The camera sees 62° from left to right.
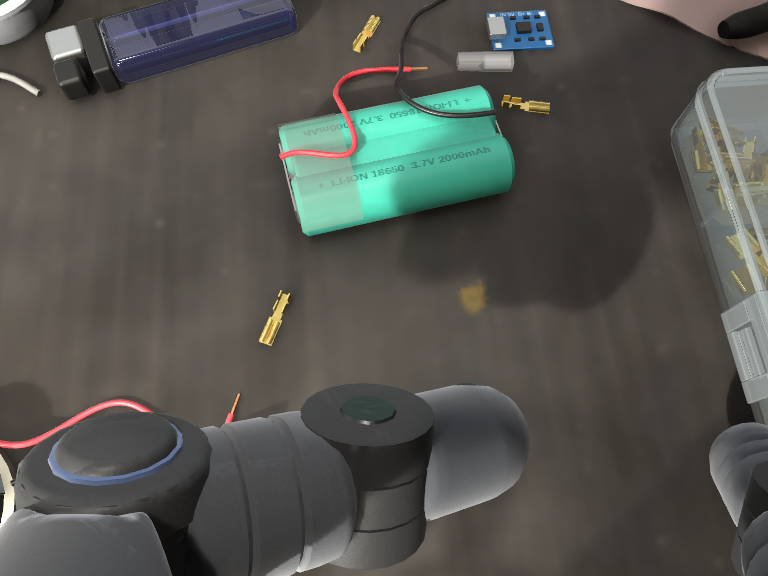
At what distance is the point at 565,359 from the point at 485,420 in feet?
0.241

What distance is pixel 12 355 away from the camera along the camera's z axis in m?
0.180

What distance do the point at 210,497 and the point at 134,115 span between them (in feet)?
0.519

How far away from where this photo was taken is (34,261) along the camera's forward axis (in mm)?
190

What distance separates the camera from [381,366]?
182mm

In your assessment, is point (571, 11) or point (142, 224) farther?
point (571, 11)

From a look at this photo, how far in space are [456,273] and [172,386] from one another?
0.089m

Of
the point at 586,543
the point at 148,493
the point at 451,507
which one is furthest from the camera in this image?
the point at 586,543

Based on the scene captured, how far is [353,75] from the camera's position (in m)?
0.217

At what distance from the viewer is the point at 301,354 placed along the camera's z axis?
0.598 feet

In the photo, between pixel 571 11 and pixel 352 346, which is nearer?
pixel 352 346

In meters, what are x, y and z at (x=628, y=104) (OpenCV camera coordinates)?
(0.084, -0.063, 0.218)

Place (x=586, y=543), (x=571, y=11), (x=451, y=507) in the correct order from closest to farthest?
(x=451, y=507) → (x=586, y=543) → (x=571, y=11)

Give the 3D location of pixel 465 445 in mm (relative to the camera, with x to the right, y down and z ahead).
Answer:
(15, 28, 114)

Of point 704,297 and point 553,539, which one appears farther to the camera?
point 704,297

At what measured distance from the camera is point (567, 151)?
21.0cm

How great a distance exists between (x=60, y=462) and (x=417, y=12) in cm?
19.5

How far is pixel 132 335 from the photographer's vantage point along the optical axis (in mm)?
183

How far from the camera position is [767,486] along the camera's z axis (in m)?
0.127

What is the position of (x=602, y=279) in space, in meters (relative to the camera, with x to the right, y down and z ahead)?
(0.067, -0.003, 0.193)

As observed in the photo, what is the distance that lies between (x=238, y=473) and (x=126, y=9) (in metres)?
0.196

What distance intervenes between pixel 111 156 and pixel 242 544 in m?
0.153

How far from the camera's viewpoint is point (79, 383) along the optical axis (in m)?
0.177
